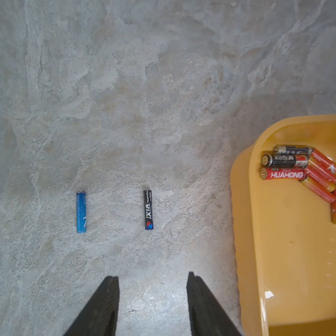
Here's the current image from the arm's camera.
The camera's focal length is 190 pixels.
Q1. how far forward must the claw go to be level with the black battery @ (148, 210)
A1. 10.7 centimeters.

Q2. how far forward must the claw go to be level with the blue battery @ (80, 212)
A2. 10.3 centimeters.

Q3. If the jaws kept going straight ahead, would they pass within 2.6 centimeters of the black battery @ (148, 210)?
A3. No.

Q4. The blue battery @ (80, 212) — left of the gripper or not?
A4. Yes.

